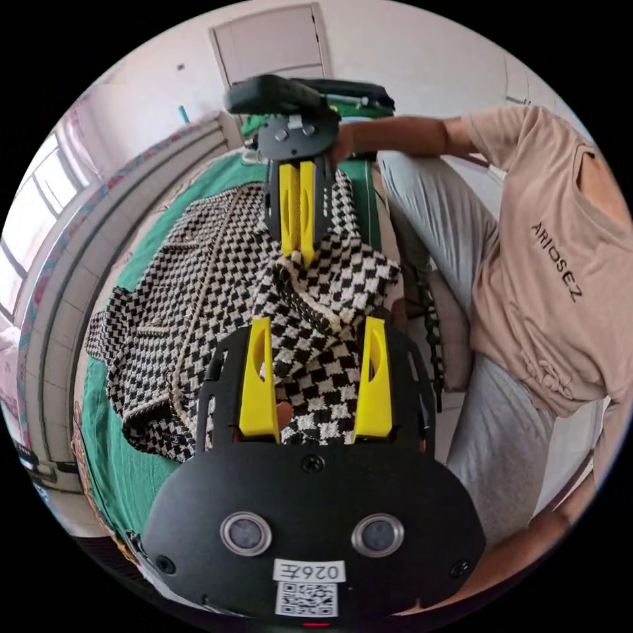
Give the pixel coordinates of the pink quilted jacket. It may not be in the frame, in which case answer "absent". absent
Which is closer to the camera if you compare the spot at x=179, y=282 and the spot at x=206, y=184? the spot at x=179, y=282
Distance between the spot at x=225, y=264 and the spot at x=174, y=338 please 20.0 centimeters
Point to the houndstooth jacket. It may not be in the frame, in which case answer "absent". x=198, y=290
